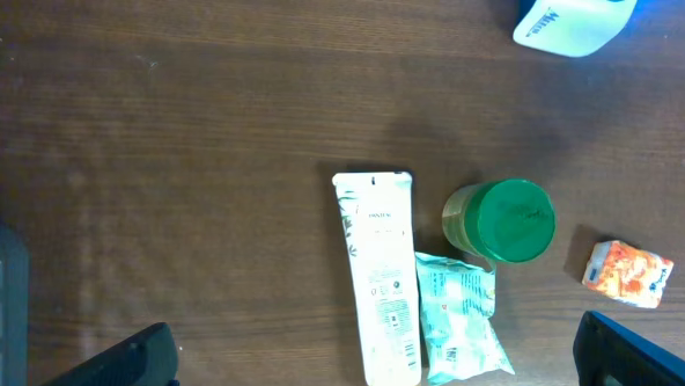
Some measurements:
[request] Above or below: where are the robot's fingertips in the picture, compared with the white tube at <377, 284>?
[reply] below
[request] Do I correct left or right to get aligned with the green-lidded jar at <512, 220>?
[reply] right
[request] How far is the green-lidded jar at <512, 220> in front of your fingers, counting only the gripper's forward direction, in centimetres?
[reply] about 18.6cm
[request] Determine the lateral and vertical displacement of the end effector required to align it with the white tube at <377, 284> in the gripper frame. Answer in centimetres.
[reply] 1.0cm to the right, 12.9cm down
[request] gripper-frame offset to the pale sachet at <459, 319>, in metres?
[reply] 0.083m to the right, 0.161m down, 0.185m forward
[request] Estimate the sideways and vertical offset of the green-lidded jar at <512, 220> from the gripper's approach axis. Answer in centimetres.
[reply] 11.3cm to the right, 6.3cm down
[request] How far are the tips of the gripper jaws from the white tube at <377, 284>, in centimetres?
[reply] about 23.3cm
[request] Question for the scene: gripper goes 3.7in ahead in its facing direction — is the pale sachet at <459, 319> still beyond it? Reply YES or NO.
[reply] YES
